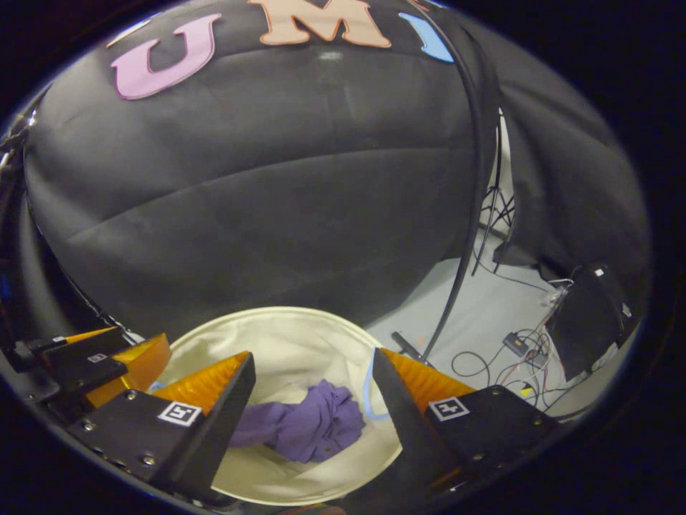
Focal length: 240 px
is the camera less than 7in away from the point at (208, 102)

no

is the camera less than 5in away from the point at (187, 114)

no

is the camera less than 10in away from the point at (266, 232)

no

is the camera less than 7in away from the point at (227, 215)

no

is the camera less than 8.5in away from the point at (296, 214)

no

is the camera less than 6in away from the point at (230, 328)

no

